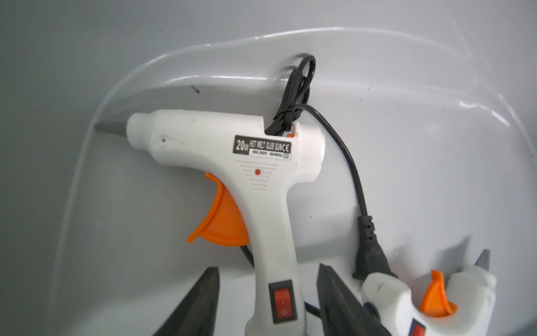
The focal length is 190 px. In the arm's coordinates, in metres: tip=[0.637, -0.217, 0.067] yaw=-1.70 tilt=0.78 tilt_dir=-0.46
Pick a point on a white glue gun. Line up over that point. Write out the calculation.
White glue gun: pixel (254, 165)
Spot straight below the gripper: (268, 273)
Gap right in the picture: about -0.010 m
Gap up in the picture: about 0.049 m
Picture right, in the arm's axes = (cos(yaw), sin(yaw)) = (cos(-1.70), sin(-1.70)) = (-0.129, -0.992)
Picture up, in the arm's axes = (-sin(yaw), cos(yaw)) = (0.992, -0.129)
Move = gap right * picture right + gap up * picture up = -0.010 * (-0.129, -0.992) + 0.049 * (0.992, -0.129) = (0.050, 0.004) m
Goal = tip + move = (0.637, -0.217) + (0.050, 0.004) = (0.687, -0.213) m
Distance to move = sqrt(0.050^2 + 0.004^2) = 0.050 m
Lined up already (within 0.02 m)? 0.050 >= 0.02, so no
